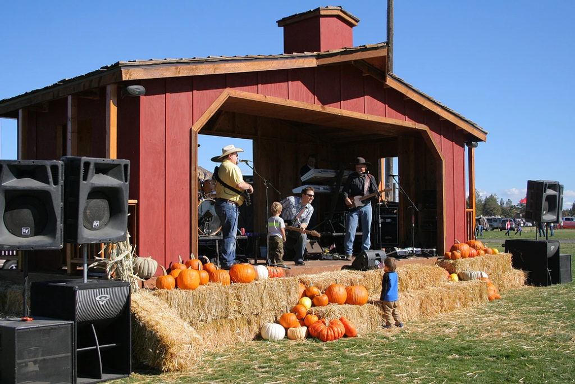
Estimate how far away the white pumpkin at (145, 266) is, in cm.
640.6
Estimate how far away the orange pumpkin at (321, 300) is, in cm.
720.7
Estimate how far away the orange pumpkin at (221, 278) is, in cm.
666.8
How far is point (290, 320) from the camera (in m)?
6.762
